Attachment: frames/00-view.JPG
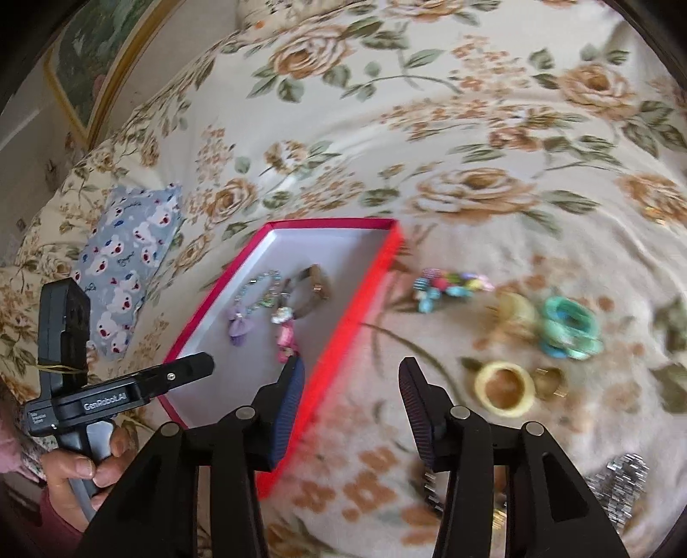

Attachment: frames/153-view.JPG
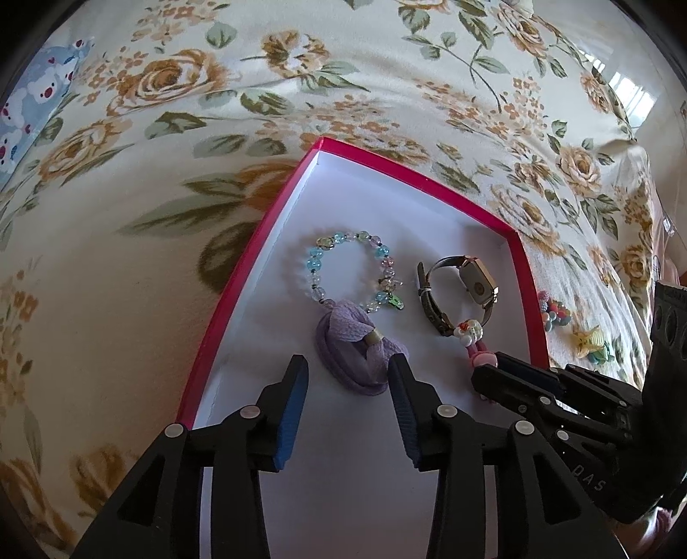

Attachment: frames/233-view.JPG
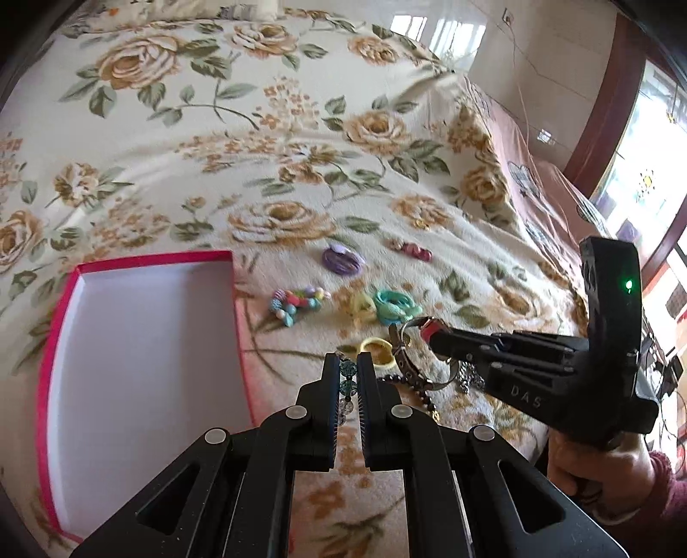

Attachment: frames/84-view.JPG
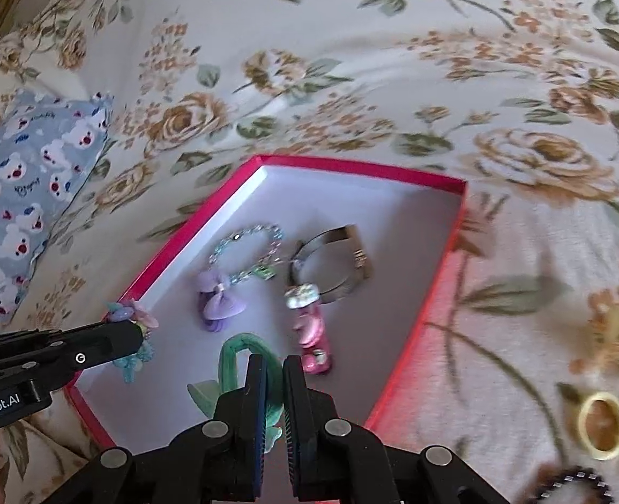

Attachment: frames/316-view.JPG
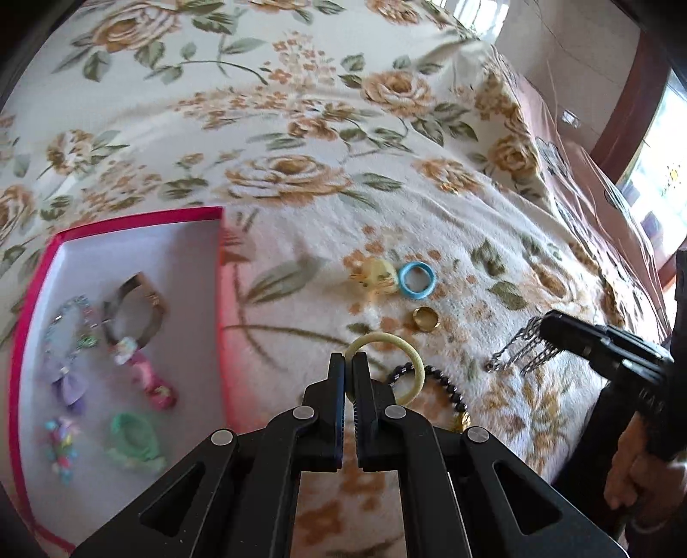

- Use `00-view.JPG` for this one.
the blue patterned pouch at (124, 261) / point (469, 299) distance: 77.3 centimeters
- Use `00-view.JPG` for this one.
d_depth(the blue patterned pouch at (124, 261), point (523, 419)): 39.3 centimeters
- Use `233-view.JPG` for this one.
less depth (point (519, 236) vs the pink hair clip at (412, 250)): the pink hair clip at (412, 250)
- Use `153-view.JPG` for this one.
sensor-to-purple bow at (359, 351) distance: 13.1 centimeters
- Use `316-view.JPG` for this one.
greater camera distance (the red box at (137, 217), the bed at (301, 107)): the bed
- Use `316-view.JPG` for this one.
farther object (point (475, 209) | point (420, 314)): point (475, 209)
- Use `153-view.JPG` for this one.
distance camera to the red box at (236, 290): 11.7 centimeters
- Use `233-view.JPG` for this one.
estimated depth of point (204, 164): 39.6 centimeters
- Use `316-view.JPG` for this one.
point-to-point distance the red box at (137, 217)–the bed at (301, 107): 36.7 centimeters
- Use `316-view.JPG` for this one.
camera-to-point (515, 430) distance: 15.9 centimeters
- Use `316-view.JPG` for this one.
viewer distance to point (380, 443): 6.9 centimeters
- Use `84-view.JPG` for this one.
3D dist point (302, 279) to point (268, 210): 9.5 centimeters
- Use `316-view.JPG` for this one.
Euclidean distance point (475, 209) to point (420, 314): 22.3 centimeters
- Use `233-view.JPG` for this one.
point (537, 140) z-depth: 100.4 centimeters
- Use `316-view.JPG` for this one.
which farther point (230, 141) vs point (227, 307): point (230, 141)
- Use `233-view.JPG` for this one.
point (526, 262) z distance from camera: 52.3 centimeters
